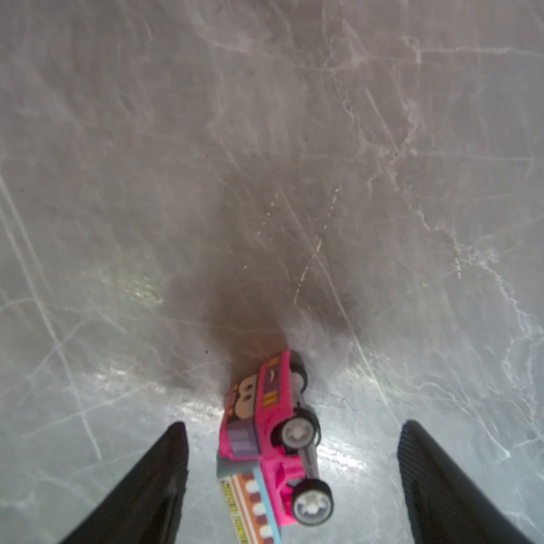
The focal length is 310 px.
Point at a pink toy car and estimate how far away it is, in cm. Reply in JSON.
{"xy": [268, 424], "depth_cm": 9.0}
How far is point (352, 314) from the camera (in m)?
0.115
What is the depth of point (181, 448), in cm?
8.9
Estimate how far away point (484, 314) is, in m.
0.124
